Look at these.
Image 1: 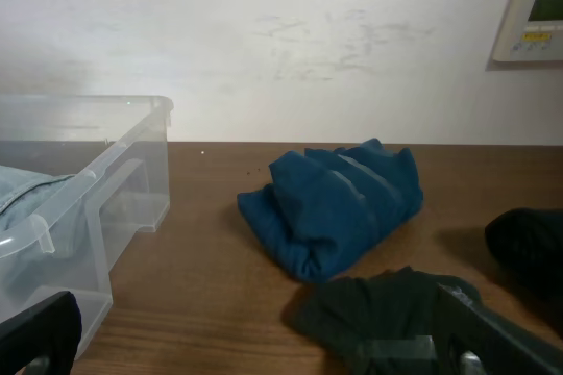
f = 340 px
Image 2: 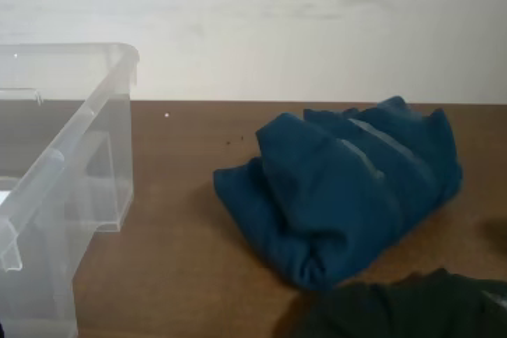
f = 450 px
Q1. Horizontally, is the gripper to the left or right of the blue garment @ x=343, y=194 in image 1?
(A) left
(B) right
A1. A

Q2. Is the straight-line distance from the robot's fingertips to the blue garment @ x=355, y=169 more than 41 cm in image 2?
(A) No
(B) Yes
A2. A

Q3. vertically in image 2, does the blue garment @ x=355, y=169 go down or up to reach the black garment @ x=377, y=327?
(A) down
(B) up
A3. A

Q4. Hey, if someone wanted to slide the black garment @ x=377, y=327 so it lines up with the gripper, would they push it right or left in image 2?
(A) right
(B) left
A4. B

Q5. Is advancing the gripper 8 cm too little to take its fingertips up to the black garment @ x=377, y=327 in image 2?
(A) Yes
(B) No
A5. A

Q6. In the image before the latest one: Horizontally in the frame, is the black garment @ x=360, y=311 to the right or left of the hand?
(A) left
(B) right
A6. B

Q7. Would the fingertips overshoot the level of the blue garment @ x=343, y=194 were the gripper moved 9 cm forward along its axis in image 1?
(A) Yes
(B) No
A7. B

